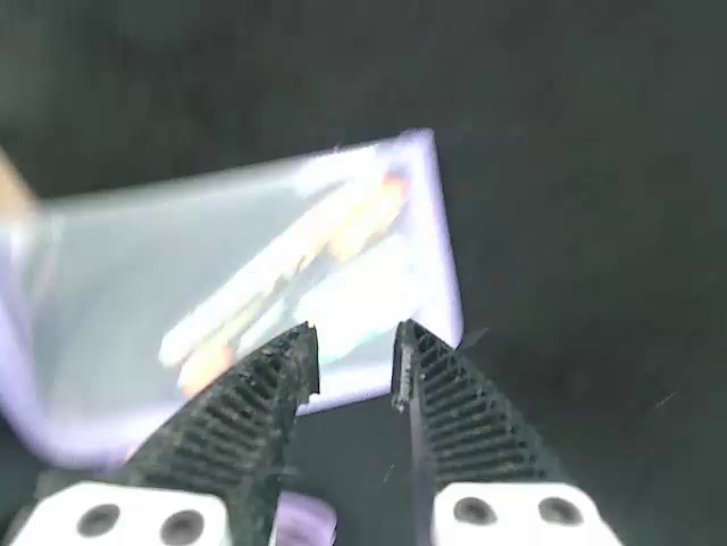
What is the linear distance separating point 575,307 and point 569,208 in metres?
0.056

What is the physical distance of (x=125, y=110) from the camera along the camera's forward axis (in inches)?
10.23

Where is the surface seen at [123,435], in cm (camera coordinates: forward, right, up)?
(28.3, -12.8, -9.1)

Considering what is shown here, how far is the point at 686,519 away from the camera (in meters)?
0.315

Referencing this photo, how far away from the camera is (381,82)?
0.905 feet

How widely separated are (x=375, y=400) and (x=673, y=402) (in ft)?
0.580

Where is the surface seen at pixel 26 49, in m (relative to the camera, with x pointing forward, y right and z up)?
(0.254, -0.163, 0.108)

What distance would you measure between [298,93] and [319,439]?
0.624ft

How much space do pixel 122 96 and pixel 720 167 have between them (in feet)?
1.077

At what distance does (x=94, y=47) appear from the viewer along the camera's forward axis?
0.256 m

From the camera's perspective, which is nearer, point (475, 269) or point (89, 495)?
point (89, 495)

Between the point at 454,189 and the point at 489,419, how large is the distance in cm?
20.3

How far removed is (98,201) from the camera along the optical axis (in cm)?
26.8

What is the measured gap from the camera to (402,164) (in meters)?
0.279

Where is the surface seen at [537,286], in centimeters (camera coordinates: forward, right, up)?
(29.1, 10.2, -1.0)

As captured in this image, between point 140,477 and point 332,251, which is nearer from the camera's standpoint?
point 140,477

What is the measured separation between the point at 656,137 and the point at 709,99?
0.126 feet

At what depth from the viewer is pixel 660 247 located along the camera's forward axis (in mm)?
296

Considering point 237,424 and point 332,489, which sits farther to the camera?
point 332,489

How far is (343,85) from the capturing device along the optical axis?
0.899 ft

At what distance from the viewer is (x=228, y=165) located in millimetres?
270
